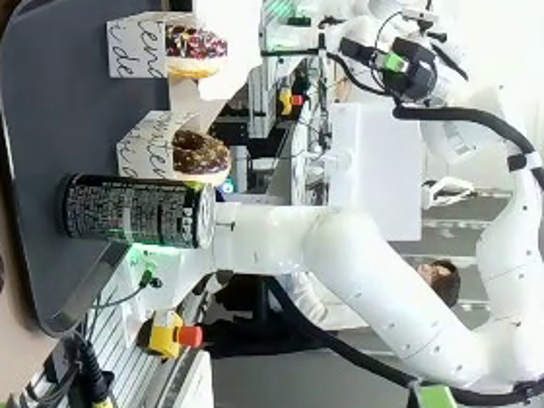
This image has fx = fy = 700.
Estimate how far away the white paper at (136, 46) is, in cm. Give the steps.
Real size ≈ 5.7 cm
Edge pixels: (136, 16), (136, 76)
Size in pixels = 76 - 16 = 60 px
Depth = focal length × real size / size in pixels = 700 × 5.7 / 60 = 66.5 cm
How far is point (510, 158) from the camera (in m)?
0.994
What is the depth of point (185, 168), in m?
0.662
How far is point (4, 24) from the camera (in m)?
0.442
